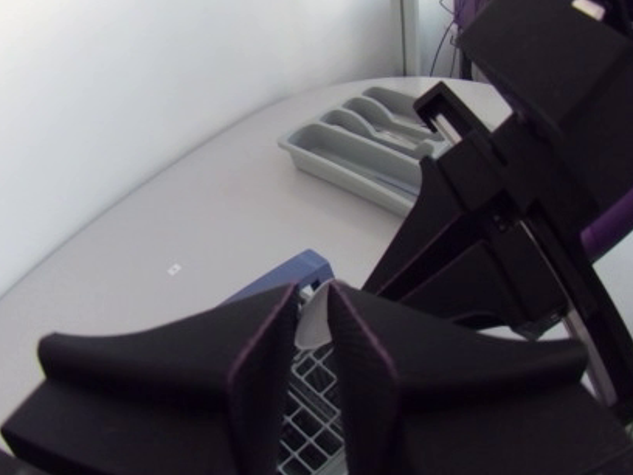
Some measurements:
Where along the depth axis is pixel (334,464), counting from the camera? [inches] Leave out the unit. 7.7
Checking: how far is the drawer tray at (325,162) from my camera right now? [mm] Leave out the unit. 527
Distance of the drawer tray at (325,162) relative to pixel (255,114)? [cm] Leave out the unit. 37.2
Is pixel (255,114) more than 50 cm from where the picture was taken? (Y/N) Y
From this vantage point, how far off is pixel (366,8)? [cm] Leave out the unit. 96.6
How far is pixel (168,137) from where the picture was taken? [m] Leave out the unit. 0.681
